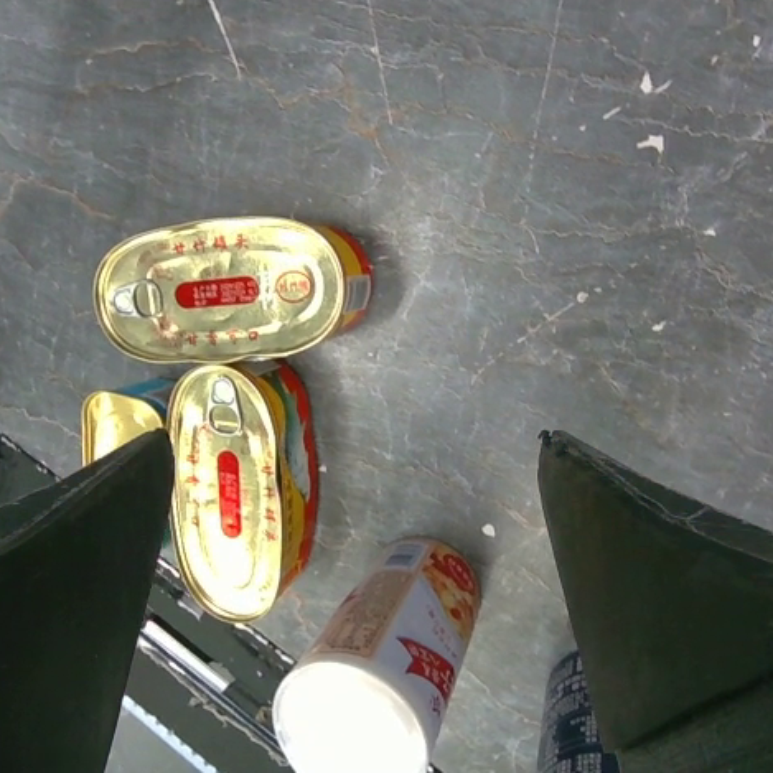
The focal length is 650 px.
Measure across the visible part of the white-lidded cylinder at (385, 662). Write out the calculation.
True size: about 6.3 cm
Edge pixels: (317, 640), (454, 685)
Apparent size = sqrt((454 - 317)^2 + (685 - 640)^2) = 144 px
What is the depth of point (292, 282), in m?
0.311
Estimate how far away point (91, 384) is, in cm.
41.9
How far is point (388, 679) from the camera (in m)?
0.244
